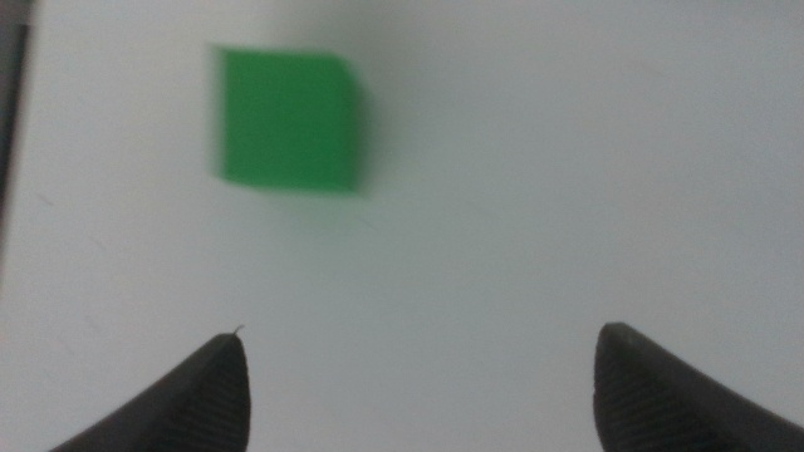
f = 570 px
how far ahead of the gripper tips is the green cube along its axis
[m]
~0.106 m
I need to center on the green cube. Shift left or right?
left
